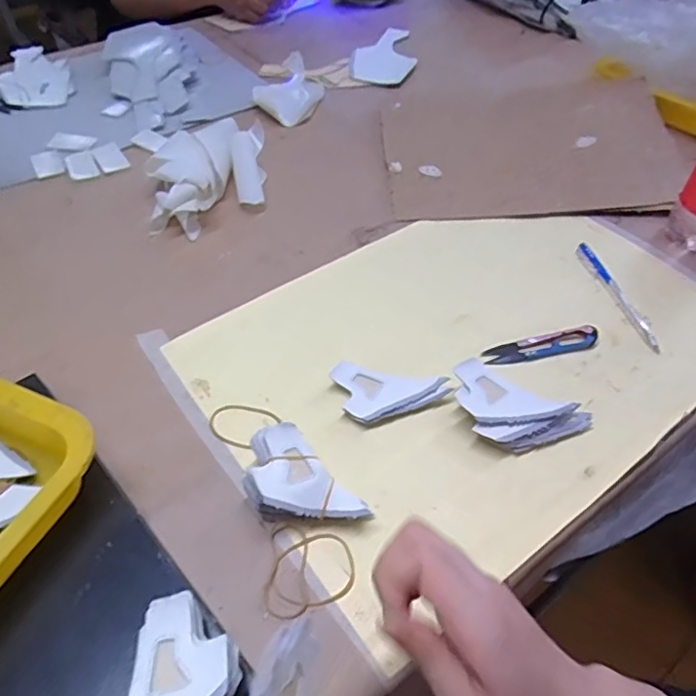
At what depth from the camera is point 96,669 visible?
31.4 cm

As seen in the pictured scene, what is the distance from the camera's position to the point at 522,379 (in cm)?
46.7

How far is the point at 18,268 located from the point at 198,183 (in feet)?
0.634

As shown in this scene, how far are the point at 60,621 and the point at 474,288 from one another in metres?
0.398

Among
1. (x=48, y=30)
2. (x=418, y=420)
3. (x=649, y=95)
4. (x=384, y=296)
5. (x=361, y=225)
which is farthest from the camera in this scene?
(x=48, y=30)

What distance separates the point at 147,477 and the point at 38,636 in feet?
0.384

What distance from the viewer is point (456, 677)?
0.254 m

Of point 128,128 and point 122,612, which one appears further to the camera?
point 128,128

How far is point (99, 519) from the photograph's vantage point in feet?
1.210

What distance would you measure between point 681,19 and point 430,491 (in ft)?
1.856

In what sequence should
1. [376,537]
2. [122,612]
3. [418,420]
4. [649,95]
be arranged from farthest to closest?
[649,95]
[418,420]
[376,537]
[122,612]

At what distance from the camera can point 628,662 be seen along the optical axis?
0.965 m

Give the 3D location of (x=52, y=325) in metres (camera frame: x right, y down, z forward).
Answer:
(-0.264, -0.020, 0.518)

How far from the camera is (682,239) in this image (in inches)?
22.65

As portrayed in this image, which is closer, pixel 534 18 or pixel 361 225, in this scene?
pixel 361 225

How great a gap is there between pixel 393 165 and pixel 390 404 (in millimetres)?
319

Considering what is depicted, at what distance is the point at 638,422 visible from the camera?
17.51 inches

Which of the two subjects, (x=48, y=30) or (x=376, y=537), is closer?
(x=376, y=537)

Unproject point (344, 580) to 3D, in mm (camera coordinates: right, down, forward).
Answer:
(-2, 147, 367)

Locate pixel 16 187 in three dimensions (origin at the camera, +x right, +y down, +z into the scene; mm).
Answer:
(-362, -175, 633)

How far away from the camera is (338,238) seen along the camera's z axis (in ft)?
1.923

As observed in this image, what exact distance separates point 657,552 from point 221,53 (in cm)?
117.0

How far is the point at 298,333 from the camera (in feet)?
1.615
